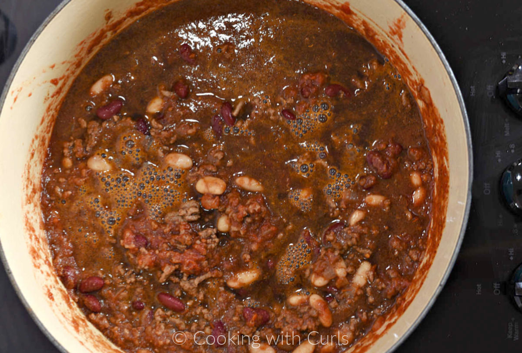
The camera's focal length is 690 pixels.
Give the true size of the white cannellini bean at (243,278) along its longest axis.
0.7 inches.
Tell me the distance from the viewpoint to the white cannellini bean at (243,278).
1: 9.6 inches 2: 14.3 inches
2
